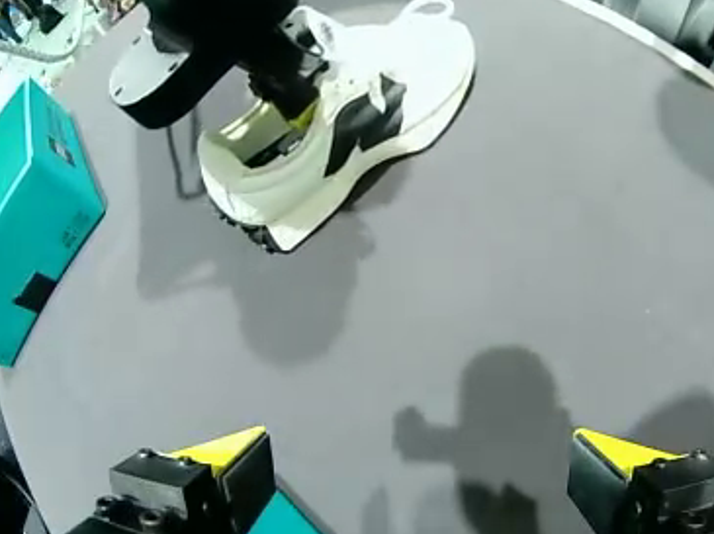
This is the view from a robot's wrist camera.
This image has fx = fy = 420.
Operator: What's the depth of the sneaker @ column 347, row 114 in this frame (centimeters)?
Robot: 30.9 cm from the camera.
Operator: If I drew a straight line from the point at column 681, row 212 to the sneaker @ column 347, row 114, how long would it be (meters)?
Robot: Approximately 0.305 m.
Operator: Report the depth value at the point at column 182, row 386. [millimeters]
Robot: I'd estimate 357 mm.
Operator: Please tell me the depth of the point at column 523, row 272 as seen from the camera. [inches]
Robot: The depth is 12.2 in.
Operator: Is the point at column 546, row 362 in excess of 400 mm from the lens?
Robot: No.
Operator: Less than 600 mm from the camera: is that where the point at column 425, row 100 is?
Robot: Yes.
